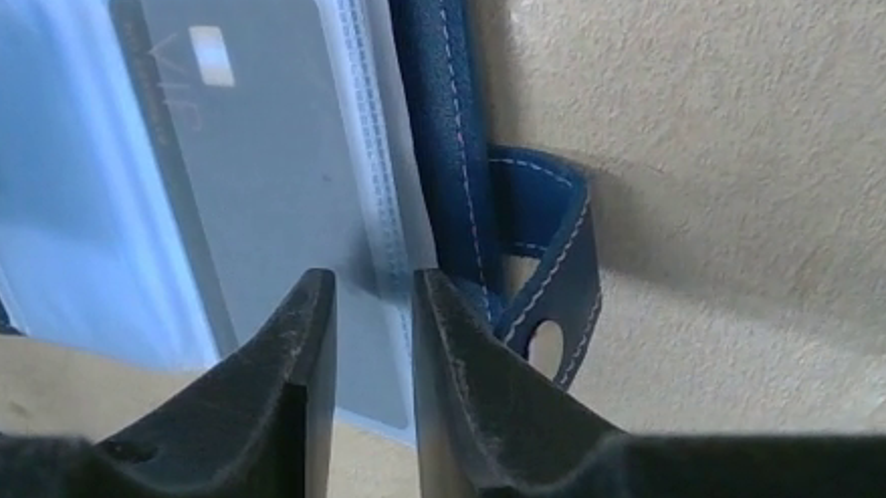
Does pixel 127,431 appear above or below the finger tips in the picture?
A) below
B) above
A
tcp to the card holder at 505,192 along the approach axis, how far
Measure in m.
0.014 m
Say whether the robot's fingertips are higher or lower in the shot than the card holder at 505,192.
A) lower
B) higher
A
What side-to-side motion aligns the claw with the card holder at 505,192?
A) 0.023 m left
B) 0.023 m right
B
